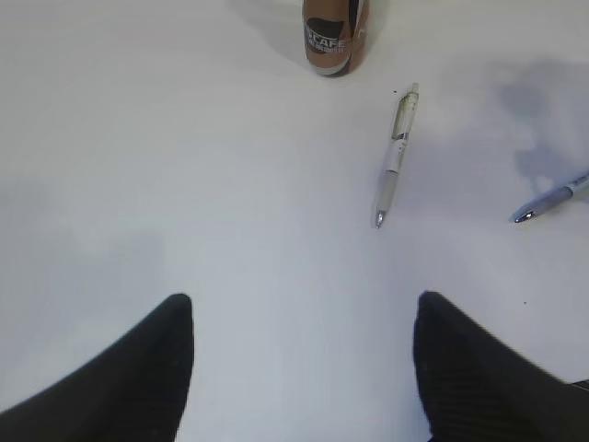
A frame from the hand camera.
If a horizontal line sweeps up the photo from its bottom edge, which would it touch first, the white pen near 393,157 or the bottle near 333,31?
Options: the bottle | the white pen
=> the white pen
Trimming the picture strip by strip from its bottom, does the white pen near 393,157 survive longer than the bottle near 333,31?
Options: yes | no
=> no
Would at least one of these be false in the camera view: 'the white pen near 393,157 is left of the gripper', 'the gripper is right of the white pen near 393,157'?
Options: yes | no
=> yes
